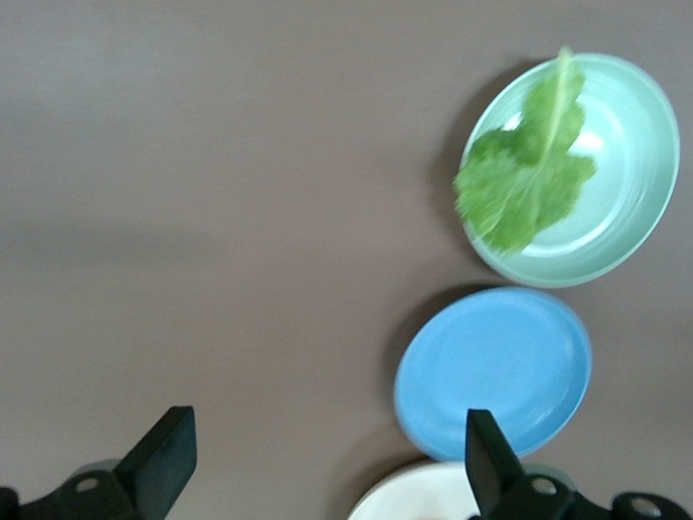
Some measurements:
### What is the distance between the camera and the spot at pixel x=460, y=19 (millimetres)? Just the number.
368

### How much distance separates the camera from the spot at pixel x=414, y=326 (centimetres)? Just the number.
45.1

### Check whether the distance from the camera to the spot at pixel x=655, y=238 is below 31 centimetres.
No.

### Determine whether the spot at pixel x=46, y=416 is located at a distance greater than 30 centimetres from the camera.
Yes.

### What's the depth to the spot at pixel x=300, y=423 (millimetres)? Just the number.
476

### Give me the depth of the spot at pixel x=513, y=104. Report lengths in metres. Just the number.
0.382

